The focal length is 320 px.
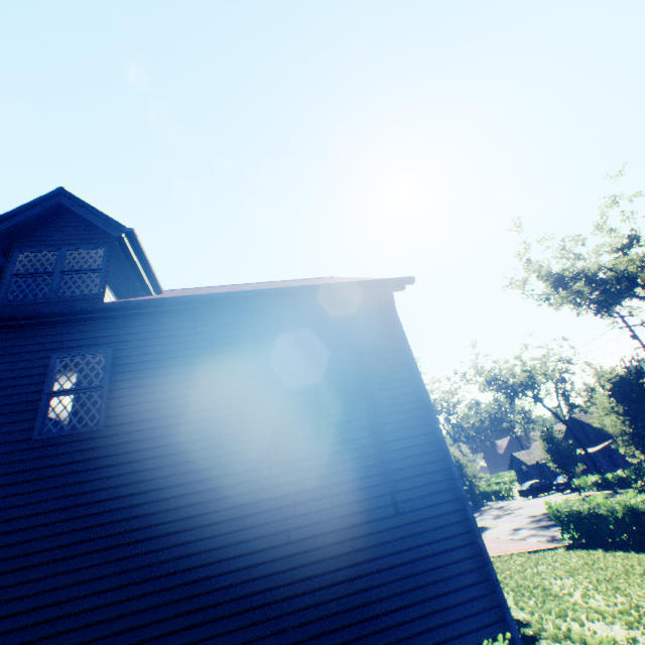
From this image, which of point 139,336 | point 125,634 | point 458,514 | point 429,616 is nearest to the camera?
point 125,634

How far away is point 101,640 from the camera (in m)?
4.28

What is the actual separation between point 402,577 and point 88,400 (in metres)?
6.34

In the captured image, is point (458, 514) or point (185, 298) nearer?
point (458, 514)

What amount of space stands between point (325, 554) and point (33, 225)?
31.3ft

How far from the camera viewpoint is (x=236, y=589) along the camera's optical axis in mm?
4730

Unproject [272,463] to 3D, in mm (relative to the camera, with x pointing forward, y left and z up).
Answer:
(5672, 877, -2473)

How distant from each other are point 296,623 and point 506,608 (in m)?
3.20

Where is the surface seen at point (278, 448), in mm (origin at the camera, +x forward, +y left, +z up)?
(5805, 789, -2277)

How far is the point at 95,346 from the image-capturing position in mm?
6336

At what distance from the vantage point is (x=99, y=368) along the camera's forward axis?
6551mm

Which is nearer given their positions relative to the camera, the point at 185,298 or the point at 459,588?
the point at 459,588

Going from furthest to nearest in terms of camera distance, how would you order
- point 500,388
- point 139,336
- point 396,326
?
1. point 500,388
2. point 396,326
3. point 139,336

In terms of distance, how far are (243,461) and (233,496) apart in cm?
55

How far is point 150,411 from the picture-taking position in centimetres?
584

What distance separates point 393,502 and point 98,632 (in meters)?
4.54

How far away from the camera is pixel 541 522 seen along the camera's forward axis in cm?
2259

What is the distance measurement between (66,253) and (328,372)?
6.78 metres

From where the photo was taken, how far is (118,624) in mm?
4379

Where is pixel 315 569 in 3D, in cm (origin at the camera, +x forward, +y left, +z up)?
(497, 10, -381)

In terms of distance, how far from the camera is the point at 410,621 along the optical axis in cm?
480

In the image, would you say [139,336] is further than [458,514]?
Yes

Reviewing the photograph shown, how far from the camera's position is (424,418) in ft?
21.2
